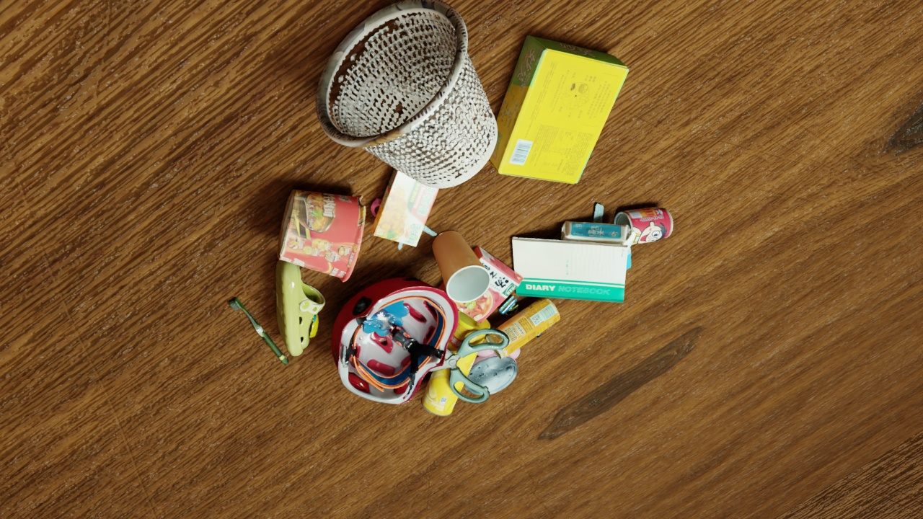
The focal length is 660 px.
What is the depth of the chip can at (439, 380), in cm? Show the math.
Edges: (473, 319), (431, 413)
Actual span parallel to the image plane ≈ 20.5 cm
Span in pixels = √((473 − 431)² + (413 − 319)²) = 103 px
Distance from the camera = focal length × actual span / span in pixels = 660 × 20.5 / 103 = 131.4 cm
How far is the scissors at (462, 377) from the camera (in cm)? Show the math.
Edges: (507, 335), (452, 393)
Actual span parallel to the image plane ≈ 15.5 cm
Span in pixels = √((507 − 452)² + (393 − 335)²) = 80 px
Distance from the camera = focal length × actual span / span in pixels = 660 × 15.5 / 80 = 127.9 cm
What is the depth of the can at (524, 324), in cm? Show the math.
Edges: (497, 351), (558, 310)
Actual span parallel to the image plane ≈ 14.5 cm
Span in pixels = √((558 − 497)² + (351 − 310)²) = 73 px
Distance from the camera = focal length × actual span / span in pixels = 660 × 14.5 / 73 = 131.1 cm
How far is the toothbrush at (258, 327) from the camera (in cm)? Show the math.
Edges: (231, 299), (288, 362)
Actual span parallel to the image plane ≈ 15.2 cm
Span in pixels = √((288 − 231)² + (362 − 299)²) = 85 px
Distance from the camera = focal length × actual span / span in pixels = 660 × 15.2 / 85 = 118.0 cm
